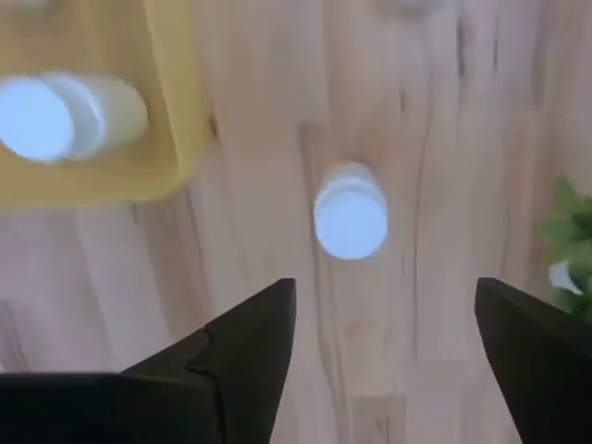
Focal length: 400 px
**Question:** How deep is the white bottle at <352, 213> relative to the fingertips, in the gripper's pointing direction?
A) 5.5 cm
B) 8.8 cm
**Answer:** B)

